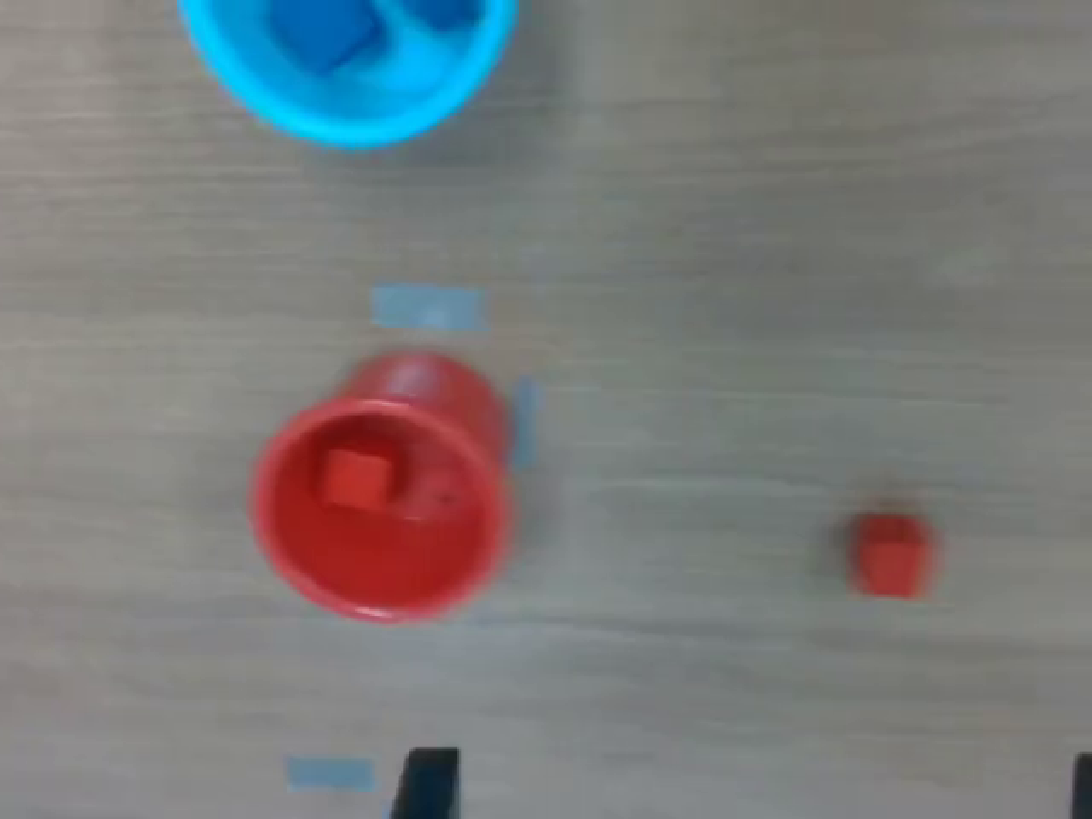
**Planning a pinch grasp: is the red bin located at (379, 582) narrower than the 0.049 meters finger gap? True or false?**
false

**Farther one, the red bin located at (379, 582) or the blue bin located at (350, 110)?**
red bin

